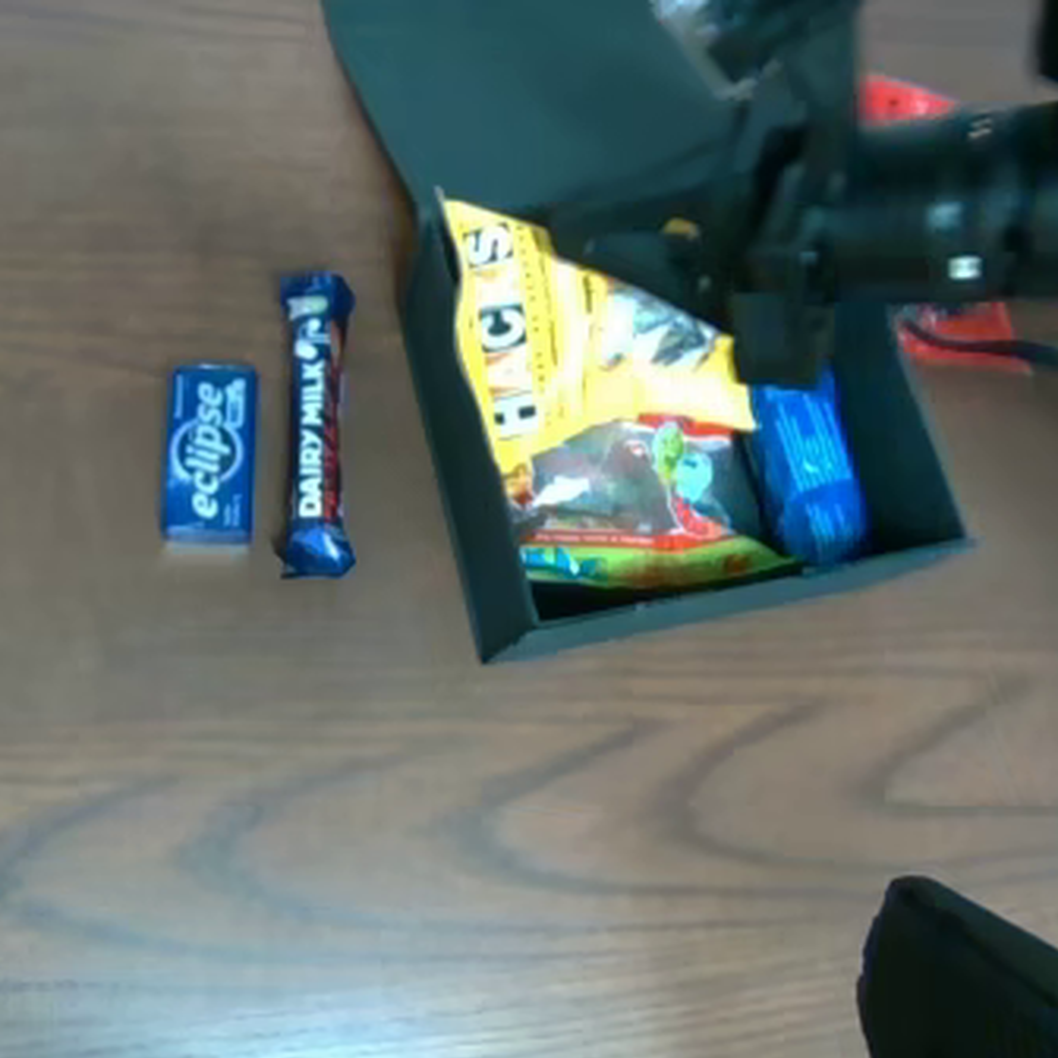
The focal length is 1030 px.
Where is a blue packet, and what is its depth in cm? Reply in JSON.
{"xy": [209, 439], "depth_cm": 45.2}
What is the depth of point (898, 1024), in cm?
8.9
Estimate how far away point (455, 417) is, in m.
0.45
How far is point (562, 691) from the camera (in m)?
0.47
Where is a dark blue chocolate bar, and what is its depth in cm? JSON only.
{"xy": [313, 294], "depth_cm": 47.3}
